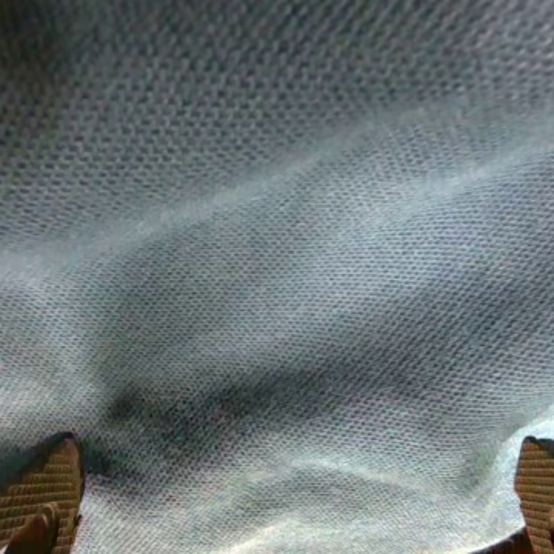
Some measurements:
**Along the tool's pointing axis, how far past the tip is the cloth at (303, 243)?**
0.005 meters ahead.

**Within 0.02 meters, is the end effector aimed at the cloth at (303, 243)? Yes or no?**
no

